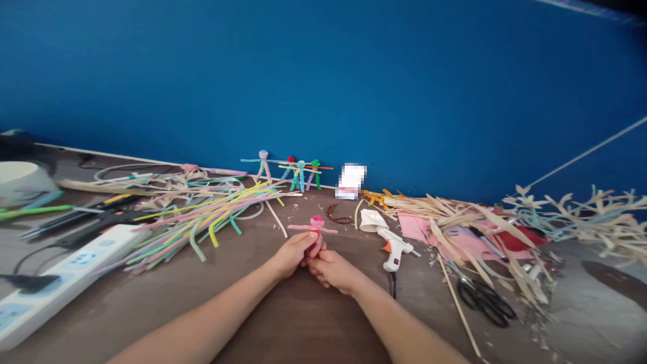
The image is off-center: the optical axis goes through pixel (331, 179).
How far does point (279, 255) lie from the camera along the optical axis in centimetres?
27.1

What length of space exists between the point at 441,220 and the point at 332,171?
1.288 ft

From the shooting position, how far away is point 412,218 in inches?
20.43

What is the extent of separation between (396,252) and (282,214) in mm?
309

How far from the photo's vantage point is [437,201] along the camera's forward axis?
0.57 metres

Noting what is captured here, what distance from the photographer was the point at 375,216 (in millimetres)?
464

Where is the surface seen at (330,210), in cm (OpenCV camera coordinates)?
(-0.3, 12.2, 48.2)

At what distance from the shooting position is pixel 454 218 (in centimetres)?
50.9

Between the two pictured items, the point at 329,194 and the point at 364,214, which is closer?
the point at 364,214

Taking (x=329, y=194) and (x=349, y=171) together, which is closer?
(x=349, y=171)

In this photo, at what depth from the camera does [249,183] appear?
1.750ft

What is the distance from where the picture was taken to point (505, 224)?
0.47m

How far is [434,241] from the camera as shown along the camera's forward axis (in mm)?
441

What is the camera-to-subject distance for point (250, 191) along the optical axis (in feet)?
1.48

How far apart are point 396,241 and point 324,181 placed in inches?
11.85

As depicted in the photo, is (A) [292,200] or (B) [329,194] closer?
(A) [292,200]

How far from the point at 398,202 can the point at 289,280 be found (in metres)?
0.41

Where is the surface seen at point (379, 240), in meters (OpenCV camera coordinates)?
(0.123, 0.207, 0.417)

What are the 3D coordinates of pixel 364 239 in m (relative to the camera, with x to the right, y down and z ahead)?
(0.084, 0.202, 0.419)

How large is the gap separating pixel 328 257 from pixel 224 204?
29.4 centimetres

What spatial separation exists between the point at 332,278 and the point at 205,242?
27.6 cm
